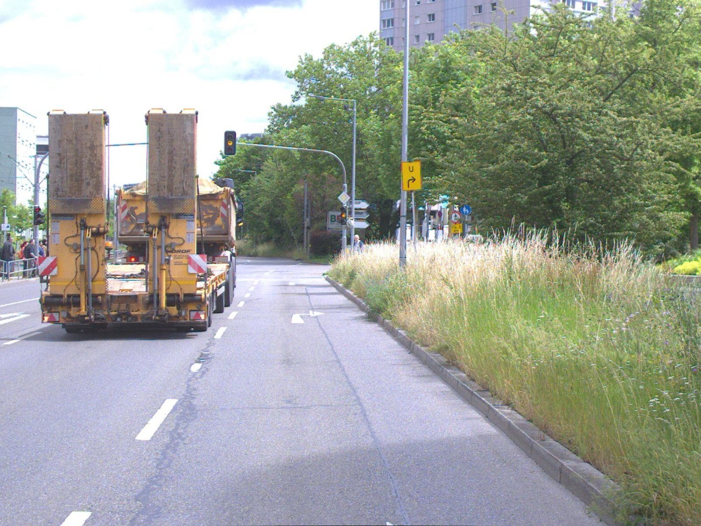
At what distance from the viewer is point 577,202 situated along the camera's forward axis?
3277 centimetres

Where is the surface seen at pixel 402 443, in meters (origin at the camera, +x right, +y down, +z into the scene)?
(0.40, 1.35, 11.35)

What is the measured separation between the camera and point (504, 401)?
41.2ft

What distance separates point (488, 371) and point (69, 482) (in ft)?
18.0

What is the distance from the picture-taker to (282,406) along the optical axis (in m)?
13.8

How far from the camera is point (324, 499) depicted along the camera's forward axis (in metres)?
8.86

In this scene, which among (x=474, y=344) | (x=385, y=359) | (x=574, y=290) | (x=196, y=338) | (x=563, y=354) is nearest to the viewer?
(x=563, y=354)

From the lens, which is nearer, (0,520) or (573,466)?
(0,520)

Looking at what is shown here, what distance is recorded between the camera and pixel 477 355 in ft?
48.2

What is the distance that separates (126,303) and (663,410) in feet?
49.8

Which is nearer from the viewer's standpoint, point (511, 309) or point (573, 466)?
point (573, 466)

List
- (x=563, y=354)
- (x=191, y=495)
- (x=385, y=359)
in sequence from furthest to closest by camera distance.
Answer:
(x=385, y=359) → (x=563, y=354) → (x=191, y=495)

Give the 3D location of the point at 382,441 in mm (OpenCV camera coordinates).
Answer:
(247, 1378, 11699)

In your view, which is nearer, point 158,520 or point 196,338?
point 158,520

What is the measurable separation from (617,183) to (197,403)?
21245 millimetres

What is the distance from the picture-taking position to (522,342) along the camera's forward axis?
12940 millimetres

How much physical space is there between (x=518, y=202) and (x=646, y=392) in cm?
2297

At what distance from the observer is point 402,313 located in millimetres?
25835

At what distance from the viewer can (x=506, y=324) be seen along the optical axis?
14604mm

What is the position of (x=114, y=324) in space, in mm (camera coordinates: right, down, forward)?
(-3561, 914, 22648)

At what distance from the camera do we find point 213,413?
13391 millimetres

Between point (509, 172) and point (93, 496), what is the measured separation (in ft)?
78.4

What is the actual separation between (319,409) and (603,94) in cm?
2045
